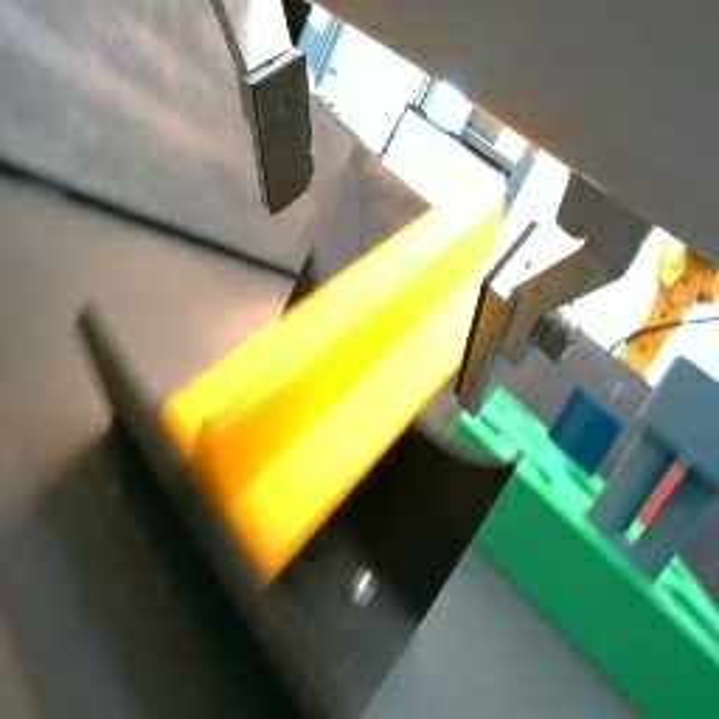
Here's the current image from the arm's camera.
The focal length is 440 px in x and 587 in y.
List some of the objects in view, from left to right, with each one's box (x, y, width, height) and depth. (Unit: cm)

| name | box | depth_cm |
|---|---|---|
| black metal bracket | [79, 309, 435, 410] | 15.7 |
| yellow plastic beam | [163, 208, 340, 373] | 12.5 |
| green plastic block | [455, 388, 264, 331] | 26.0 |
| blue plastic block | [550, 388, 74, 87] | 42.3 |
| gray plastic part | [590, 357, 129, 222] | 26.1 |

